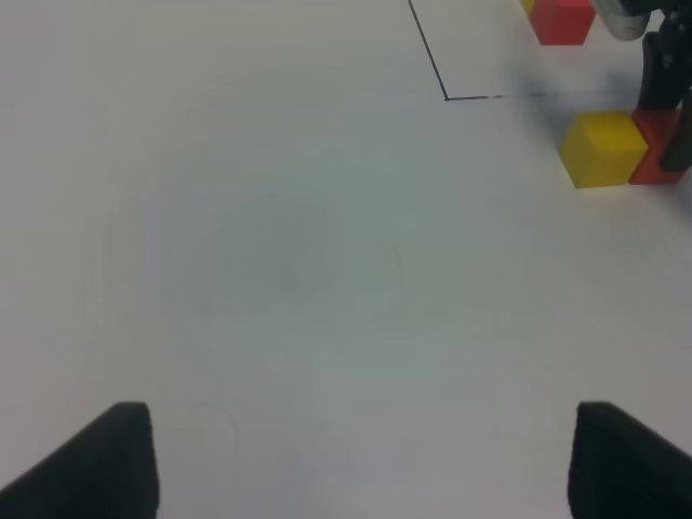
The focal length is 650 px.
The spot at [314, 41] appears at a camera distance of 0.573 m.
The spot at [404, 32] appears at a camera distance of 0.591 m.
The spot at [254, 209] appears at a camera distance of 0.451 m.
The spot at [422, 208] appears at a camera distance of 0.463 m.
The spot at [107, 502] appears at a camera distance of 0.101 m.
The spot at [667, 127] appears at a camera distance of 0.462 m.
